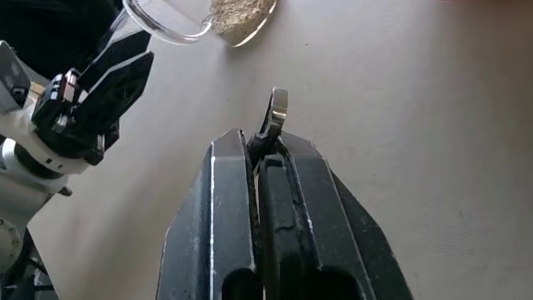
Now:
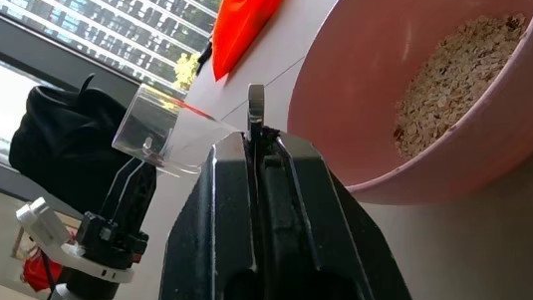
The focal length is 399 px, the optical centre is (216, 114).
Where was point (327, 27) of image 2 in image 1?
out of view
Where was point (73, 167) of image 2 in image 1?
[22, 13]
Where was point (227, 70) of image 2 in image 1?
out of view
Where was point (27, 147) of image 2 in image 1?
out of view
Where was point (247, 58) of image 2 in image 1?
out of view
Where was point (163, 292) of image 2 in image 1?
on the gripper
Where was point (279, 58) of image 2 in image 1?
out of view
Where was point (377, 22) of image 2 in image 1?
out of view
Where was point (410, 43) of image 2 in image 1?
out of view
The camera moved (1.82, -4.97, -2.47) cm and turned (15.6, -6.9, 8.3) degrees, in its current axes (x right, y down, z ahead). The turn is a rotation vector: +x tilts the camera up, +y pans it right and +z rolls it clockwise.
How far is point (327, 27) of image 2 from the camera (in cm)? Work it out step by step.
Match in image 1: out of view, so can't triangulate
Estimated depth ≈ 21.5 cm
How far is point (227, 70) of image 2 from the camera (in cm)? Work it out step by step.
Match in image 1: out of view, so can't triangulate
Estimated depth ≈ 61.9 cm
